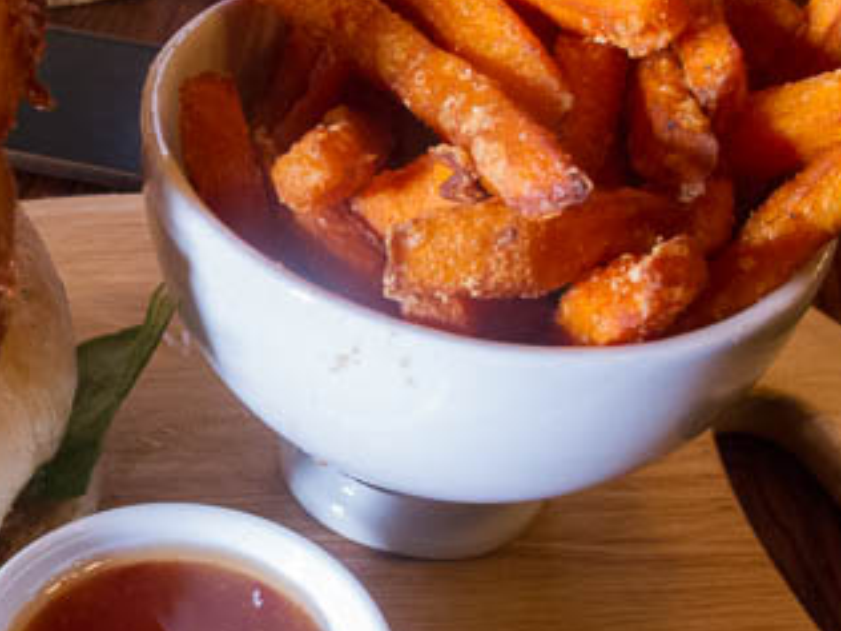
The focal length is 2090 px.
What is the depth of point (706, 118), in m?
0.324
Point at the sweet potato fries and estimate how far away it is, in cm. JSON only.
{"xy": [541, 102], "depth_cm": 32.5}
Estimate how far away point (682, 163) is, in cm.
32.4
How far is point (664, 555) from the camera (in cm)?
39.5
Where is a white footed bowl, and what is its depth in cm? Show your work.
Pixel: (413, 382)
Edges: (153, 227), (632, 467)
Size in pixels = sqrt((632 - 153)^2 + (467 - 227)^2) = 536 px
Physical size: about 8.6 cm
Depth = focal length * physical size / size in pixels = 2090 * 8.6 / 536 = 33.5 cm
